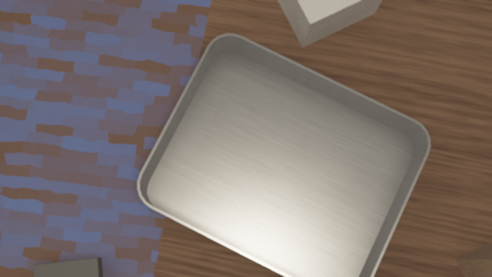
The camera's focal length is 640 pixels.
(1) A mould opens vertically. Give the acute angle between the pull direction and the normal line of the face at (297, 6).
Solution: 88°
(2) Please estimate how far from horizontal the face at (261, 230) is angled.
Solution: 0°
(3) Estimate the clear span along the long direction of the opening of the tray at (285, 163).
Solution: 221 mm
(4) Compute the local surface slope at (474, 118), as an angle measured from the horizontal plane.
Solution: 0°
